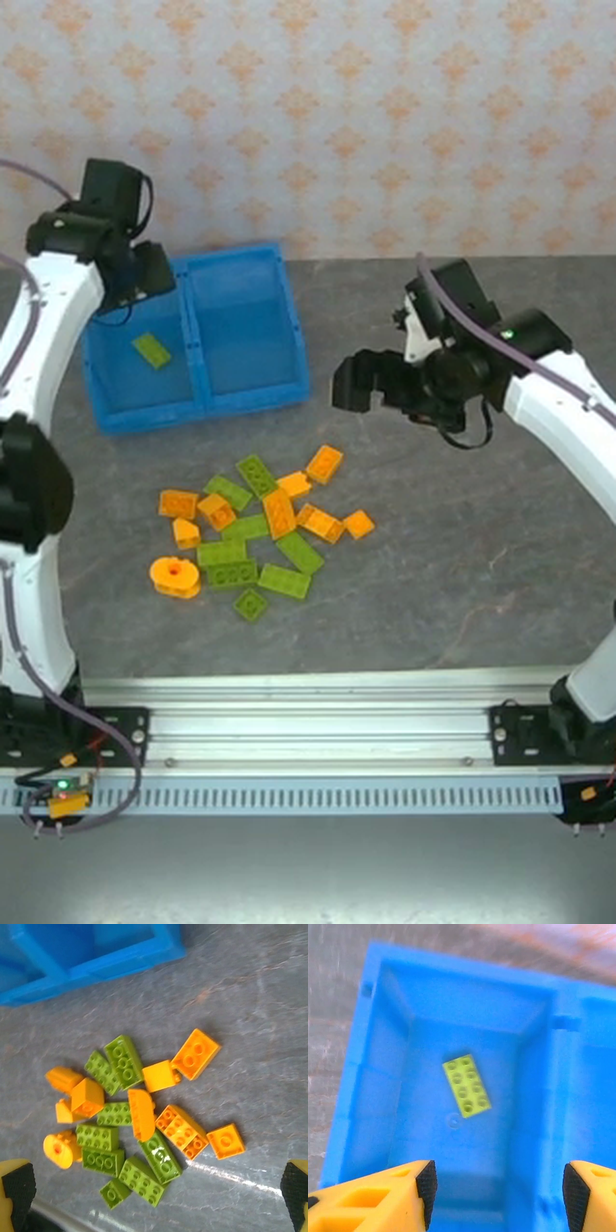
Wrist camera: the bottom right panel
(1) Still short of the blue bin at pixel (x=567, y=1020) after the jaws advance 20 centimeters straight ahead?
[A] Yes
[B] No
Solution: [B]
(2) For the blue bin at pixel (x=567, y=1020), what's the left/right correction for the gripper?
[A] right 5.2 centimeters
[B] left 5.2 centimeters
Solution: [A]
